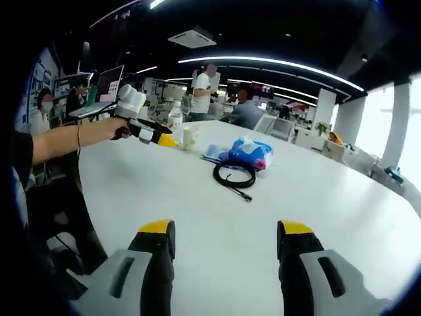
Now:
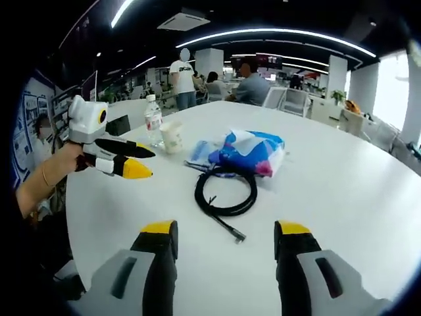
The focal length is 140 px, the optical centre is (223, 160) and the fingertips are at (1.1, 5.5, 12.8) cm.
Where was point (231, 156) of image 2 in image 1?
[238, 154]
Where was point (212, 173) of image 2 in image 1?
[223, 164]
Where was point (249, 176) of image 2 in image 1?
[250, 169]
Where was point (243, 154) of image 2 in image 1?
[247, 152]
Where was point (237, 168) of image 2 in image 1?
[241, 162]
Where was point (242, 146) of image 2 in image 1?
[246, 148]
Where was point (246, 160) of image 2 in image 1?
[248, 157]
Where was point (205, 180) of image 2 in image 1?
[219, 167]
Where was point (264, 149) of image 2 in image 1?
[261, 151]
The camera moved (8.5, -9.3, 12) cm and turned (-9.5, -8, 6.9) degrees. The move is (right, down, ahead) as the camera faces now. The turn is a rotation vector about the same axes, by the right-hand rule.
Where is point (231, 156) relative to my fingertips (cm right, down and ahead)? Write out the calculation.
Same point in image 1: (238, 154)
Lens distortion: small
Corrected for the turn = (238, 154) rotated by (9.5, 8, -6.9) degrees = (256, 127)
Parallax in y = 127 - 156 = -29 px
Pixels from centre = 127 - 160 = -33 px
Depth = (focal length × move down - pixels from centre × move ahead) / parallax = (140 × (-9.3) - (-33) × 12) / (-29) = (-1302 - (-396)) / (-29) = -906 / (-29) = 31.2 cm
Right of the camera = (x - centre x) × depth / focal length = (231 - 223) × 31.2 / 140 = 1.8 cm
Down from the camera = (y - centre y) × depth / focal length = (156 - 160) × 31.2 / 140 = -0.9 cm
From the fingertips = (right, down, depth) - fingertips = (1.8, -0.9, 31.2) - (1.1, 5.5, 12.8) = (0.7, -6.4, 18.4) cm
Would the fingertips close on that exact spot? no
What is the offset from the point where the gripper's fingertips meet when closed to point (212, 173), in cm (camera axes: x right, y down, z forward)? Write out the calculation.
Same point in image 1: (223, 164)
Lens distortion: small
Corrected for the turn = (223, 164) rotated by (9.5, 8, -6.9) degrees = (242, 139)
Parallax in y = 139 - 173 = -34 px
Pixels from centre = 139 - 160 = -21 px
Depth = (focal length × move down - pixels from centre × move ahead) / parallax = (140 × (-9.3) - (-21) × 12) / (-34) = (-1302 - (-252)) / (-34) = -1050 / (-34) = 30.9 cm
Right of the camera = (x - centre x) × depth / focal length = (212 - 223) × 30.9 / 140 = -2.4 cm
Down from the camera = (y - centre y) × depth / focal length = (173 - 160) × 30.9 / 140 = 2.9 cm
From the fingertips = (right, down, depth) - fingertips = (-2.4, 2.9, 30.9) - (1.1, 5.5, 12.8) = (-3.5, -2.6, 18.1) cm
Would the fingertips close on that exact spot? no
